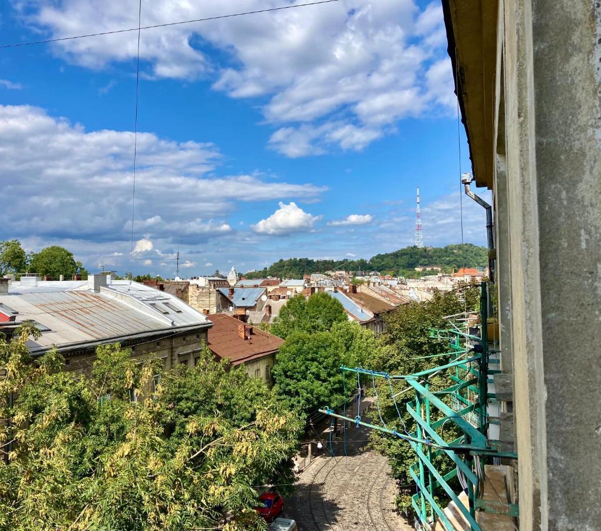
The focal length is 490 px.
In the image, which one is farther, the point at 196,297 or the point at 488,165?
the point at 196,297

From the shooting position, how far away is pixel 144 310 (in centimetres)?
2364

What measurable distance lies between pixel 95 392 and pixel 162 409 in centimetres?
345

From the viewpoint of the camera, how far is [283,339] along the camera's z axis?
115 ft

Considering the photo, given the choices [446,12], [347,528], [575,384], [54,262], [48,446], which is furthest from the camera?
[54,262]

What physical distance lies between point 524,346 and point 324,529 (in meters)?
21.8

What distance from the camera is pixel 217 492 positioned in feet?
31.0

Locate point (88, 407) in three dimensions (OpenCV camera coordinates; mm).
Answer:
(-5547, 3701, 12750)

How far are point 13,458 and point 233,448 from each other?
443cm

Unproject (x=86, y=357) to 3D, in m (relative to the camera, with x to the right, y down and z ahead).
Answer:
(-7.57, 3.26, 17.25)

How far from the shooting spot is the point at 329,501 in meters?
23.5

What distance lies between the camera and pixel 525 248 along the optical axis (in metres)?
1.59

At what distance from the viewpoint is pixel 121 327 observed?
20.2 m

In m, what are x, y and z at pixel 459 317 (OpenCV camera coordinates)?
(8.73, 2.83, 26.84)

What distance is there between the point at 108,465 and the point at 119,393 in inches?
260

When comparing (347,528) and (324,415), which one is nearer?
(347,528)

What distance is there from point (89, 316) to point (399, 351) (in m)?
14.7

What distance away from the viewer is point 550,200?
1.34 metres

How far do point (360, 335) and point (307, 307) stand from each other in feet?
21.0

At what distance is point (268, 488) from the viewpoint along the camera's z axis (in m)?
21.7

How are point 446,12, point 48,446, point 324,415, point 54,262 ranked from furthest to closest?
point 54,262 > point 324,415 > point 48,446 > point 446,12

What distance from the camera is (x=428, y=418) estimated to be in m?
6.38

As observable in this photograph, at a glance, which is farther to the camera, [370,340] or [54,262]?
[54,262]
